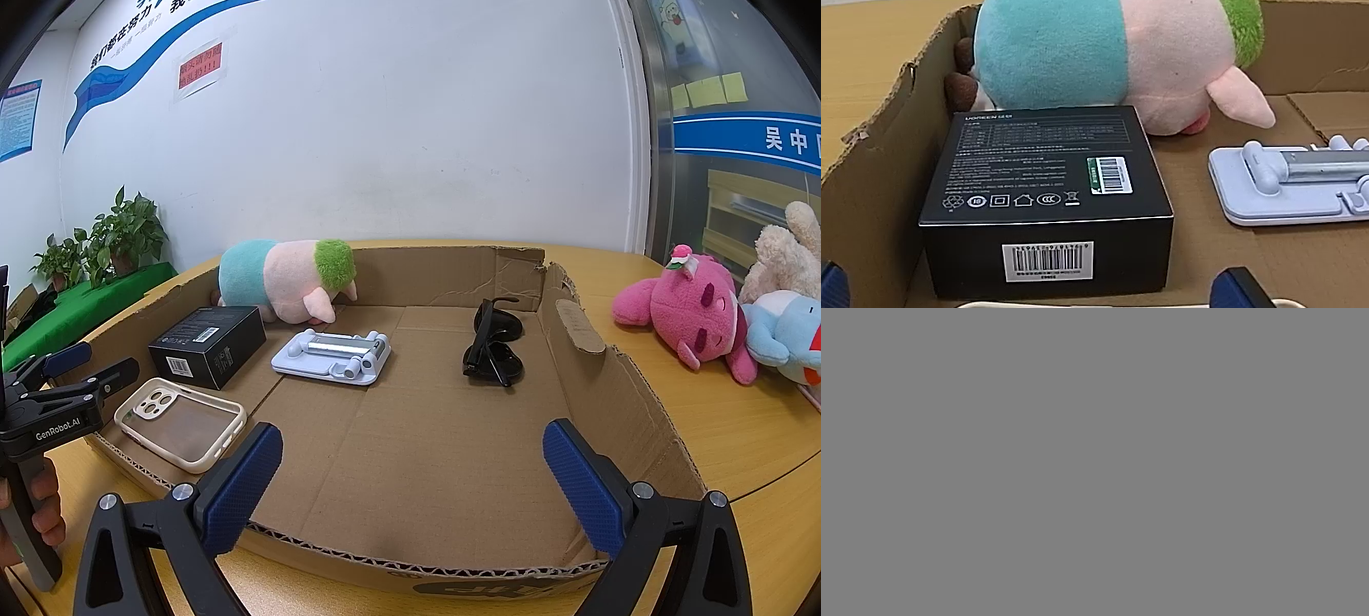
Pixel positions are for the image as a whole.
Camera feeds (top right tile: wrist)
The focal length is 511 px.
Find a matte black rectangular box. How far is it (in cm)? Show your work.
Position in the image: (1047, 192)
Edges: (921, 207), (1168, 200)
Size in the image = √((1168 - 921)² + (207 - 200)²) = 247 px
True size ≈ 10.0 cm
Depth = focal length × true size / size in the image = 511 × 10.0 / 247 = 20.7 cm
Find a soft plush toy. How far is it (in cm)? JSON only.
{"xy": [1109, 51], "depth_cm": 28.3}
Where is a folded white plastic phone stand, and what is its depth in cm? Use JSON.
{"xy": [1303, 188], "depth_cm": 24.1}
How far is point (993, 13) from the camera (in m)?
0.294
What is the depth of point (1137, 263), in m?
0.199
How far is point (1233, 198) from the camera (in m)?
0.245
